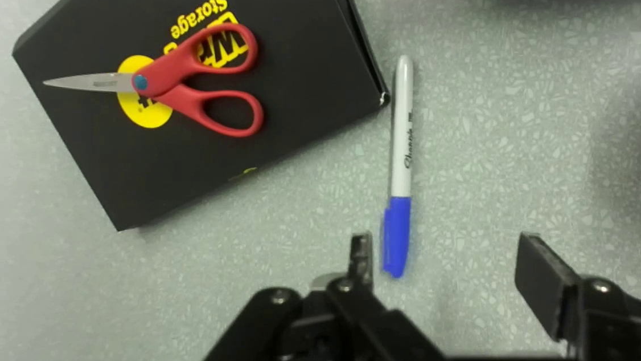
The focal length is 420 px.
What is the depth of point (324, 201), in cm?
29.3
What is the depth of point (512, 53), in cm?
23.7
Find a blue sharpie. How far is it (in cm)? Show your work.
Pixel: (402, 166)
Edge pixels: (394, 278), (404, 55)
Size in the image = sqrt((404 - 394)^2 + (278 - 55)^2) = 223 px
True size ≈ 13.9 cm
Depth = focal length * true size / size in the image = 420 * 13.9 / 223 = 26.2 cm
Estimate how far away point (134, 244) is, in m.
0.372
